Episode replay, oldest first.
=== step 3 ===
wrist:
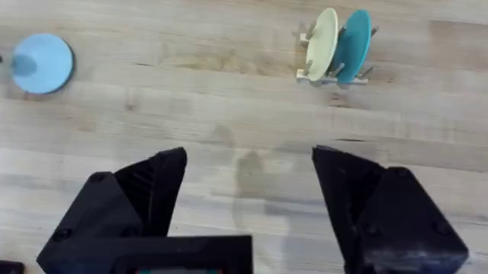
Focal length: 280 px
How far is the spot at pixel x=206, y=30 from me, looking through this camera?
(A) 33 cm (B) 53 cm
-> (B) 53 cm
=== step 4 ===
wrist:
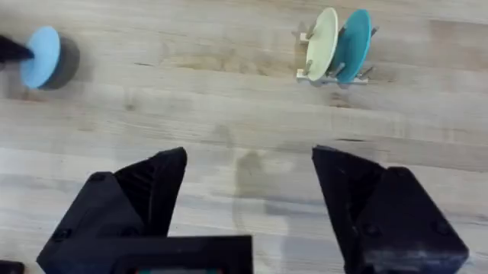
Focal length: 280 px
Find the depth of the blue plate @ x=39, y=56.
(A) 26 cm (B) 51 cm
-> (B) 51 cm
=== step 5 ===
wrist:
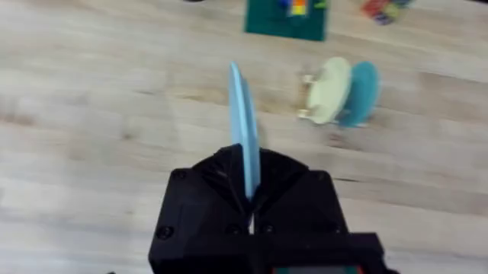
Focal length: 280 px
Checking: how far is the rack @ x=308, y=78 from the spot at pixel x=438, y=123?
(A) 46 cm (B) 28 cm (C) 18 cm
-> (B) 28 cm
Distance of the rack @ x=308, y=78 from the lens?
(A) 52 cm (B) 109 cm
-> (A) 52 cm
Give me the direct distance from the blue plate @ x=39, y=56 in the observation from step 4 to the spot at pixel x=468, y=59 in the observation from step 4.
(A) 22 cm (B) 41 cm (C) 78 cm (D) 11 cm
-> (C) 78 cm
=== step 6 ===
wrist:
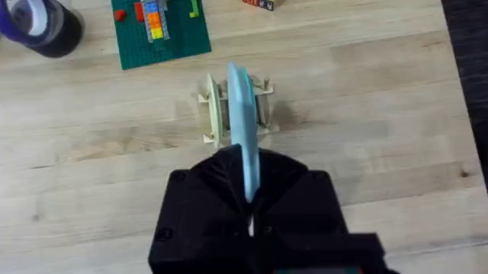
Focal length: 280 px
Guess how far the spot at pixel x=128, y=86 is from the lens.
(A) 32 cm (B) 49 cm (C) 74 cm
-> (B) 49 cm
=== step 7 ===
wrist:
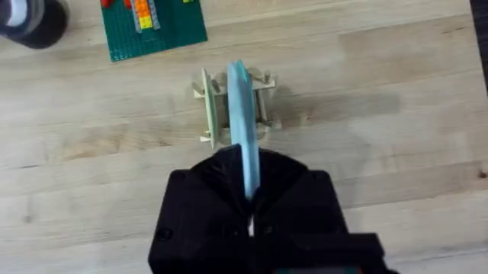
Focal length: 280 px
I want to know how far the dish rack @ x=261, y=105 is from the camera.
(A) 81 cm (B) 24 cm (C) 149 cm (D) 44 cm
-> (D) 44 cm
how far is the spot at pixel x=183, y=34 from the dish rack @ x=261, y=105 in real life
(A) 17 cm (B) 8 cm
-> (A) 17 cm
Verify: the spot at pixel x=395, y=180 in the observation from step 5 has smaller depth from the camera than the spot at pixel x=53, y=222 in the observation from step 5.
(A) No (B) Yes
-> (A) No
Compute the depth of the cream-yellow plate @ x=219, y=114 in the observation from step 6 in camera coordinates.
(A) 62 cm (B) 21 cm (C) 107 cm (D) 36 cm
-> (D) 36 cm
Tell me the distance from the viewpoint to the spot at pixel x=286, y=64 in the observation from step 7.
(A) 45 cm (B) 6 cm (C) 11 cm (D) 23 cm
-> (A) 45 cm
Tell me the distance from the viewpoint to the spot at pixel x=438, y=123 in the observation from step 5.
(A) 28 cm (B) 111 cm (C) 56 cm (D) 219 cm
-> (C) 56 cm
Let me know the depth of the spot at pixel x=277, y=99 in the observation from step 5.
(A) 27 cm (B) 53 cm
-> (B) 53 cm
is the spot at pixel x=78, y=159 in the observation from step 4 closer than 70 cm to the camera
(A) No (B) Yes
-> (B) Yes
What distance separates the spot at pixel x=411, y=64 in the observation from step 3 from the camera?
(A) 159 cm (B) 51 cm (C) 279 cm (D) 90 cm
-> (B) 51 cm
